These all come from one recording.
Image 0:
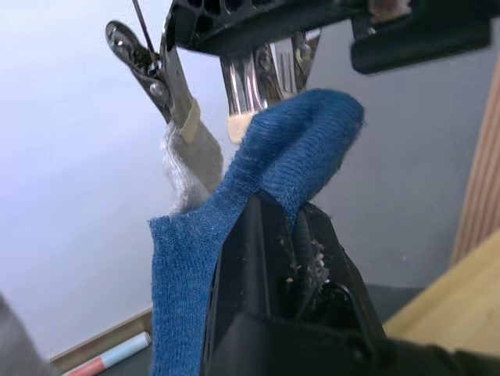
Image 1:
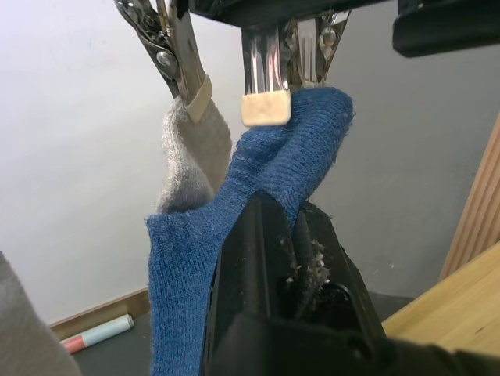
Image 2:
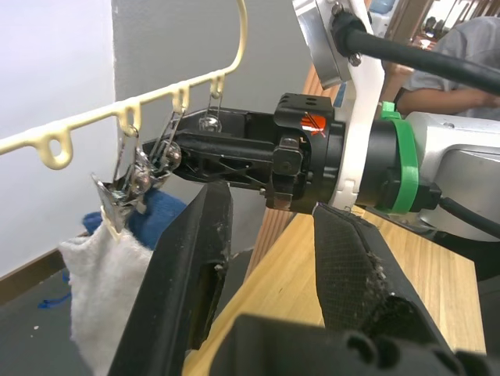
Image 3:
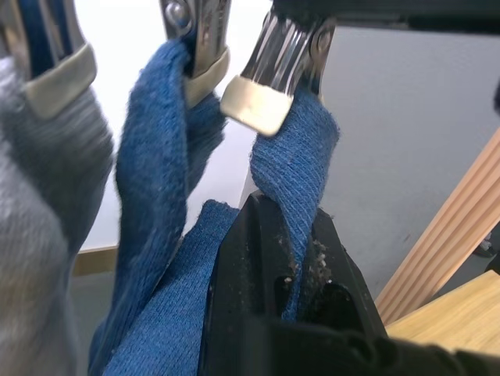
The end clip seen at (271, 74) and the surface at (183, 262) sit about 6 cm from each other.
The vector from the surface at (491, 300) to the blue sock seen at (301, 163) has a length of 32 cm.
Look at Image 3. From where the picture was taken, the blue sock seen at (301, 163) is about 8 cm away.
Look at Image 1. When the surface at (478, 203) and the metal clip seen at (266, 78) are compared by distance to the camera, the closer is the metal clip seen at (266, 78).
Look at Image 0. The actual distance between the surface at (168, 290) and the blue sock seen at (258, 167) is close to 5 cm.
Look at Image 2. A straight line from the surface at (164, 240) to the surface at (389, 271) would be 5 cm long.
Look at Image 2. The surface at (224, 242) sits 7 cm from the camera.
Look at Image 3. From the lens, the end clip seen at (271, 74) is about 7 cm away.
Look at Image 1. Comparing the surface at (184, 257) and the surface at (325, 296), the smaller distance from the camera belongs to the surface at (325, 296).
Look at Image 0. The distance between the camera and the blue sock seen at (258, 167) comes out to 10 cm.
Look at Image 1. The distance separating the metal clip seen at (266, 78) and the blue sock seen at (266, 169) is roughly 3 cm.
